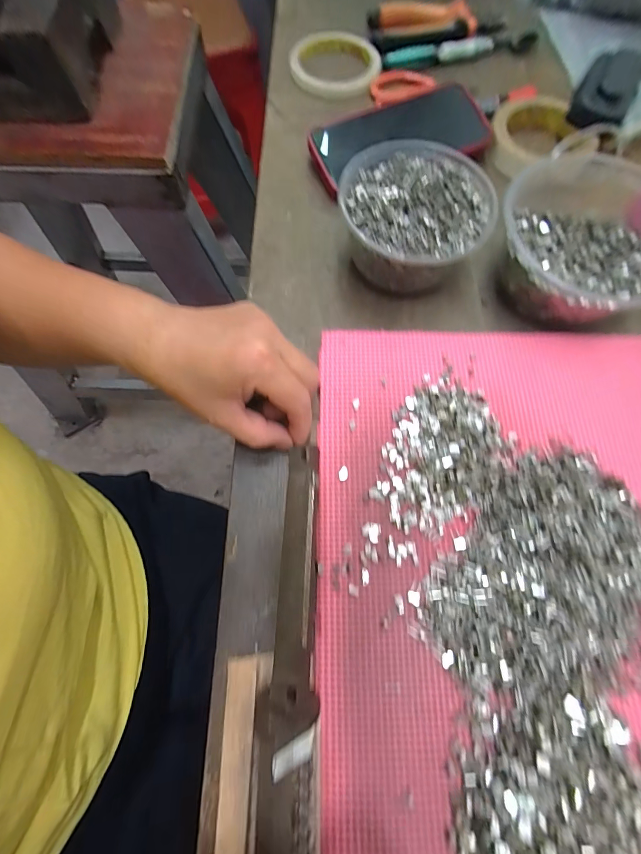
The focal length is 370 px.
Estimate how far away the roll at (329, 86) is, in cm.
41.4
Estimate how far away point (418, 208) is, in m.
0.263
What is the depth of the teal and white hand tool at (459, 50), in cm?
41.8
